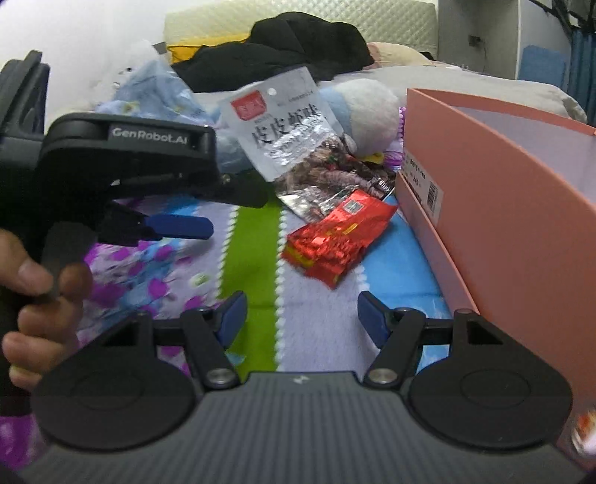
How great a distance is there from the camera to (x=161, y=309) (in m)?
0.185

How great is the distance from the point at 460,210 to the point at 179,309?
0.203 metres

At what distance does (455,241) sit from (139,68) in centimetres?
46.1

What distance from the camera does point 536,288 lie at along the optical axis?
0.080 metres

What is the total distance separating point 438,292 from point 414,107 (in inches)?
5.86

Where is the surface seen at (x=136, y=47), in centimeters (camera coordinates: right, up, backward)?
(-27.4, 30.3, -31.7)

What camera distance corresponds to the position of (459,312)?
3.28 inches

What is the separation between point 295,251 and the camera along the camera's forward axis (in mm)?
211

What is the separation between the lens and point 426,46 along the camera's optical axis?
1.435 metres

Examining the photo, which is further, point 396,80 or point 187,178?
point 396,80

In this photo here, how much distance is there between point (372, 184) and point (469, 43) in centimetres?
209.1

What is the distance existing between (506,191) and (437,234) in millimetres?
84

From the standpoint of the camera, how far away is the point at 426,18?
4.293 feet

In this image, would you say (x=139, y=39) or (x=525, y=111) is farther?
(x=139, y=39)

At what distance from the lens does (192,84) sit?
0.557 m

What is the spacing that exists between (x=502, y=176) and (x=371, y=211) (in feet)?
0.461

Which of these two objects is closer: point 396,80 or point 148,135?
point 148,135

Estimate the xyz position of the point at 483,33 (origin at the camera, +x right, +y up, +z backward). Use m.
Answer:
(1.318, 1.445, -1.292)

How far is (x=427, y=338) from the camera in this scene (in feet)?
0.276

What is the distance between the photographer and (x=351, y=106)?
0.289 m

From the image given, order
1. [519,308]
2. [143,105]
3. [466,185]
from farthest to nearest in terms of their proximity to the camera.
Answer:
[143,105] → [466,185] → [519,308]

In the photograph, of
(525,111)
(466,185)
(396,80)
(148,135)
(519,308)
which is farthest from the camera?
(396,80)

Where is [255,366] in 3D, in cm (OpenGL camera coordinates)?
(-2.7, -7.9, -14.7)
